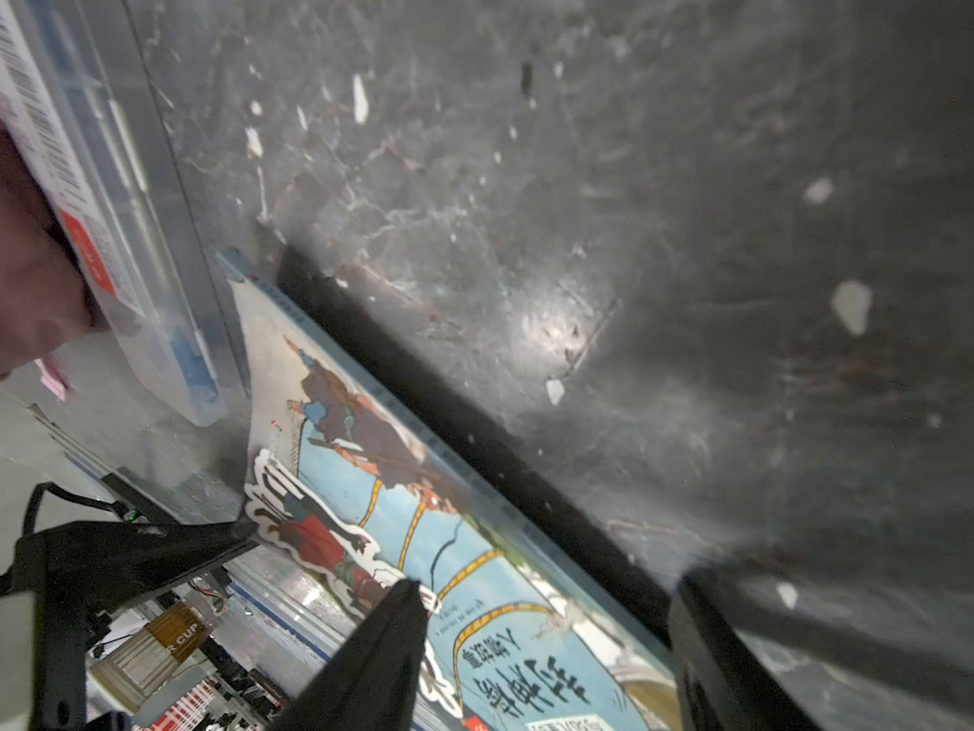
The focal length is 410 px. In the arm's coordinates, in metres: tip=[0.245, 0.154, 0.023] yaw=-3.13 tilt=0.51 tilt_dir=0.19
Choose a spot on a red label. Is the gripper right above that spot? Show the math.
Red label: pixel (78, 232)
Going straight down, the gripper lands at: (558, 568)
Offset right in the picture ≈ -0.151 m
Offset up in the picture ≈ 0.060 m
Picture right, in the arm's axes = (cos(yaw), sin(yaw)) = (cos(-3.13), sin(-3.13)) = (-1.000, -0.012)
Picture up, in the arm's axes = (-sin(yaw), cos(yaw)) = (0.012, -1.000)
Move = offset right × picture right + offset up × picture up = -0.151 × (-1.000, -0.012) + 0.060 × (0.012, -1.000) = (0.152, -0.058) m
New position = tip + move = (0.245, 0.154) + (0.152, -0.058) = (0.397, 0.096) m
Length of the move = √(0.152² + (-0.058)²) = 0.163 m
Lined up (within 0.02 m)? 0.163 ≥ 0.02, so no
